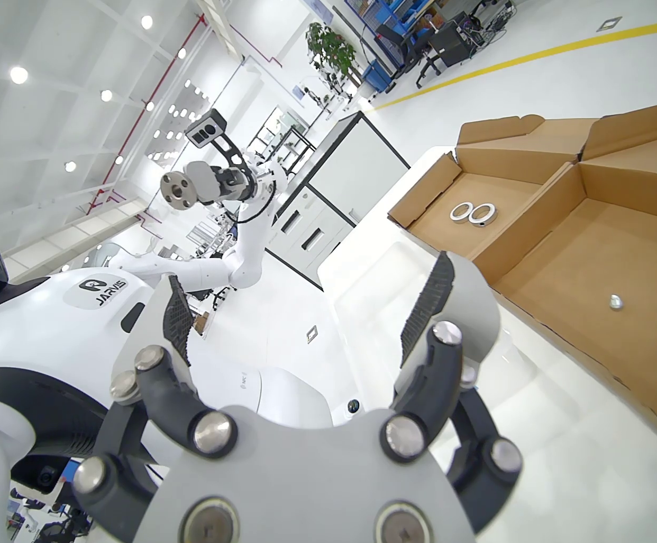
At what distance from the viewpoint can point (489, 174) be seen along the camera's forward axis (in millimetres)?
565

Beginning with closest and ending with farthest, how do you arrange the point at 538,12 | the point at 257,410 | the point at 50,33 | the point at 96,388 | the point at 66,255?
the point at 96,388 → the point at 257,410 → the point at 538,12 → the point at 50,33 → the point at 66,255

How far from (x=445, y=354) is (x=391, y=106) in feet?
16.034

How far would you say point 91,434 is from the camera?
0.974 feet

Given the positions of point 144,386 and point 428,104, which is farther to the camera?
point 428,104

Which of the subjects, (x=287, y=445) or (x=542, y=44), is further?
(x=542, y=44)

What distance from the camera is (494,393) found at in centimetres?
33.7

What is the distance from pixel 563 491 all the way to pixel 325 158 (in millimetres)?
1084

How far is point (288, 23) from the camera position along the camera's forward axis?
14.934ft

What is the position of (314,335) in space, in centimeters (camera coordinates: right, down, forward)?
(-13.7, 52.5, 208.3)

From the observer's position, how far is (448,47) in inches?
116.33

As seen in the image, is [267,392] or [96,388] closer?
[96,388]

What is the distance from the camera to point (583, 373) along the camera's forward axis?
278mm

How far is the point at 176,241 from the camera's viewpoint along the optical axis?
219.51 inches

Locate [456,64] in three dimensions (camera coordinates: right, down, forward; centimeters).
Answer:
(163.5, -262.6, 307.7)

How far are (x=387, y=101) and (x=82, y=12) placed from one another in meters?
4.461

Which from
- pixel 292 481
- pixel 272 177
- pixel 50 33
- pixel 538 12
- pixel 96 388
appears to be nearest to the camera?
pixel 292 481

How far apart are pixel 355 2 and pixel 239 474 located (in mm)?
5460

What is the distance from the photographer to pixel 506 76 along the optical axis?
203.8cm

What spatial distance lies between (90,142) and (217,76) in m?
2.833

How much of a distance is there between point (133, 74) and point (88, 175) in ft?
7.273

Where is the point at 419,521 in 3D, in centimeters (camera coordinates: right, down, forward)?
(1.7, 4.6, 4.6)

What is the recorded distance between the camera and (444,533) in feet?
0.150
